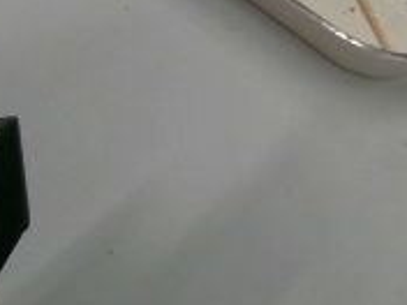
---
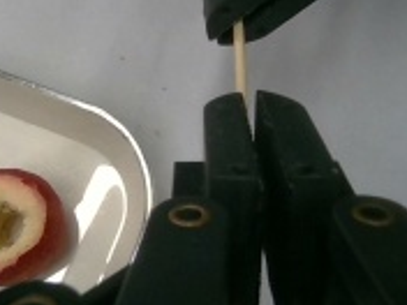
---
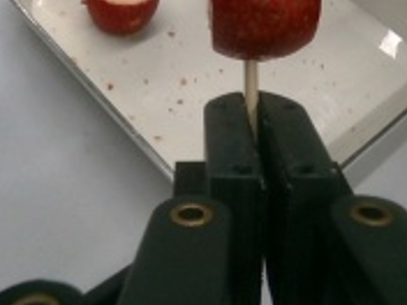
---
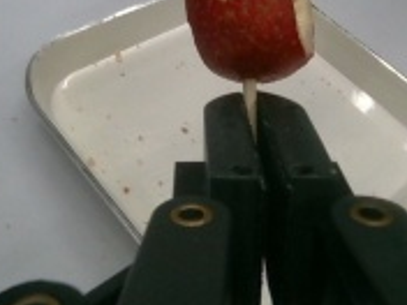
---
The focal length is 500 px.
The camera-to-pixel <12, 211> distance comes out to 7.3 inches.
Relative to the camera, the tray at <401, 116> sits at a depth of 9.5 inches.
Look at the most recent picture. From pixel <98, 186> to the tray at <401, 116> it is 5.9 inches.
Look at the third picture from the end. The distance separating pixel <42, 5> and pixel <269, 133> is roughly 4.8 inches.
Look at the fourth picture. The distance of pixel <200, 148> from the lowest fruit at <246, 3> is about 5.1 inches.
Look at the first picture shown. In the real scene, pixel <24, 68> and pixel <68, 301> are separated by 2.9 inches, point to point.
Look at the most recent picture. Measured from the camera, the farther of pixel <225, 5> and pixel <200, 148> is pixel <200, 148>.
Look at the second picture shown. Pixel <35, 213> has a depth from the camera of 5.2 inches.
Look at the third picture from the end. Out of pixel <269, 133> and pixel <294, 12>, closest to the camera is pixel <269, 133>.
